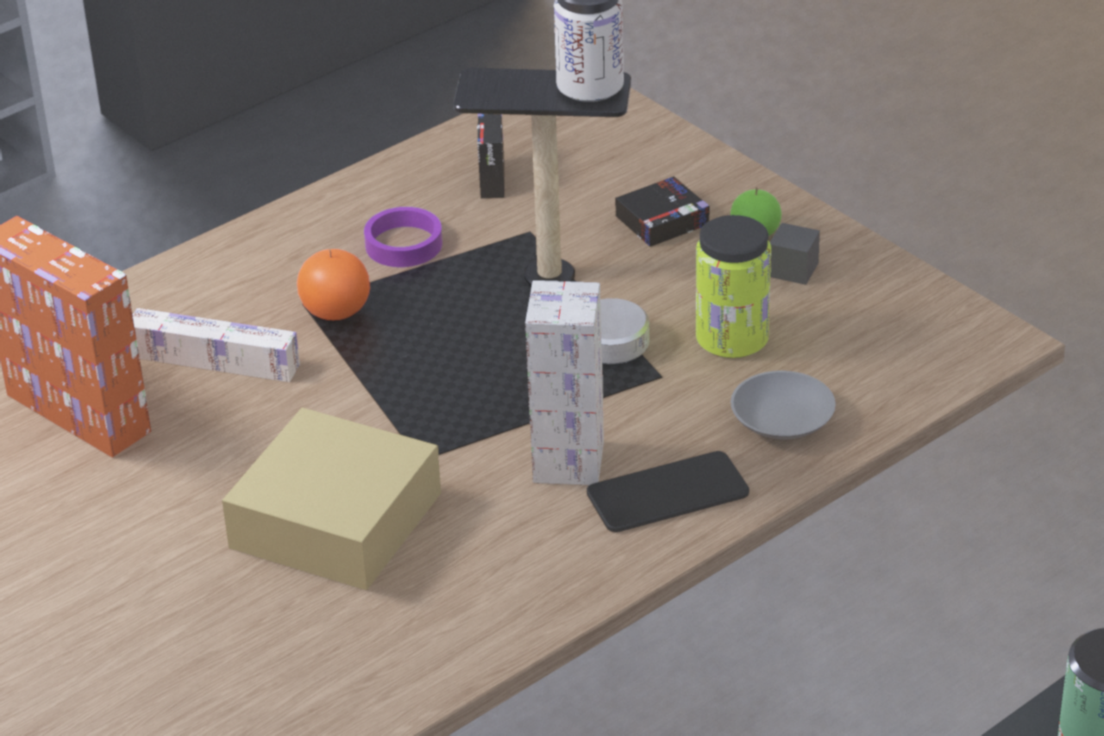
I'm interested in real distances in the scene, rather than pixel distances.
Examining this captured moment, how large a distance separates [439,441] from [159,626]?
388 millimetres

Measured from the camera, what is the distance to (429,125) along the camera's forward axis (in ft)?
15.016

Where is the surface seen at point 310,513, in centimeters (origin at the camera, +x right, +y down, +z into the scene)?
(-24.3, 14.7, 264.9)

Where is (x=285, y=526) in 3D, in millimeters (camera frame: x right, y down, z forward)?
(-269, 160, 2650)

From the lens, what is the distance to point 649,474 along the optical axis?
2.771 m

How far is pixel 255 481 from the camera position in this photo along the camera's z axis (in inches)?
105.96

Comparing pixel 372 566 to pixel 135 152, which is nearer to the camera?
pixel 372 566

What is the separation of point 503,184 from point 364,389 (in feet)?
1.315

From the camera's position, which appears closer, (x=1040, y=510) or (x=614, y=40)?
(x=614, y=40)

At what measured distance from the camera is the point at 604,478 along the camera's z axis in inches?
109.46

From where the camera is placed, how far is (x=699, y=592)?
361.3 centimetres

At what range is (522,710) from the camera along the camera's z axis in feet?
11.299

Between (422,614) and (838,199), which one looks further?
(838,199)

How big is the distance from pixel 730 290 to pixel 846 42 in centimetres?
197.6

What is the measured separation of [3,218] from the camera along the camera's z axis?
4.389 m

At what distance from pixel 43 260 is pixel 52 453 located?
8.73 inches

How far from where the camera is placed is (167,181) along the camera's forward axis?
4.462m
